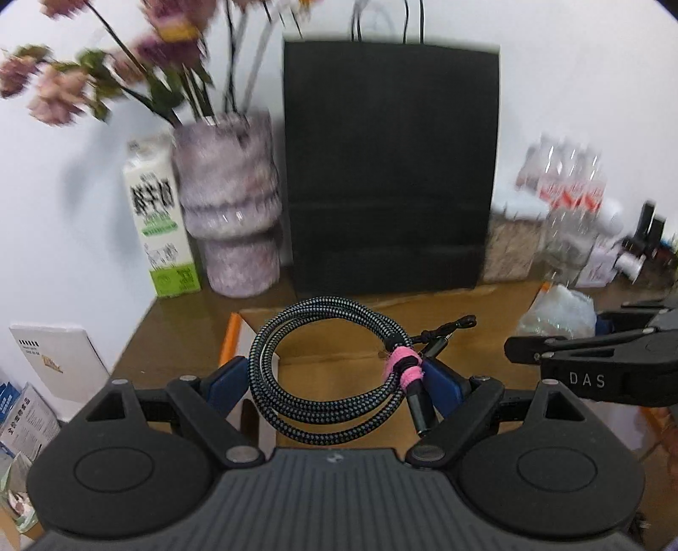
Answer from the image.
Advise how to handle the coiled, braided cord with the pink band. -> Grip the coils together firmly but gently so that they stay bundled and don't snag on anything nearby.
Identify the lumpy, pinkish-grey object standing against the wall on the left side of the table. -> It is a vase holding flowers.
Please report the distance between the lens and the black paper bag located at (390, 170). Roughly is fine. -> Roughly 0.35 m.
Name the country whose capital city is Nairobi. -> Nairobi is the capital of Kenya.
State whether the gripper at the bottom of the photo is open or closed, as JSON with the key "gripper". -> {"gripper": "open"}
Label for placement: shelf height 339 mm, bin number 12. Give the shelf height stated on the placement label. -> 339 mm
